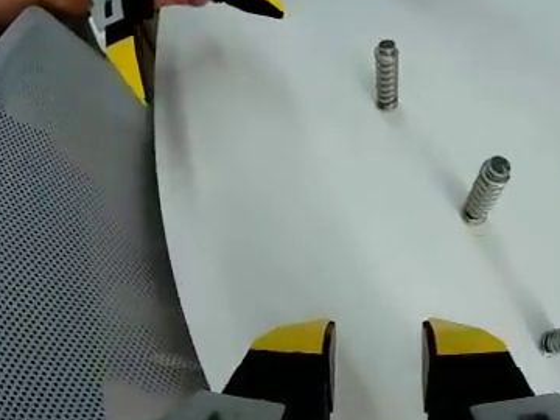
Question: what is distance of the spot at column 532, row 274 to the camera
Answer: about 14.7 centimeters

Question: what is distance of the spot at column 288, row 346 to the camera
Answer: about 9.6 centimeters

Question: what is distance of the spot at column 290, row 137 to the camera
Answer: about 24.0 centimeters

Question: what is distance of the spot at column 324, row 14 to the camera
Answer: about 30.9 centimeters

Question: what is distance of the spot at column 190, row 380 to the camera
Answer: about 19.9 centimeters

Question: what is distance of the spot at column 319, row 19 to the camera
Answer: about 30.6 centimeters

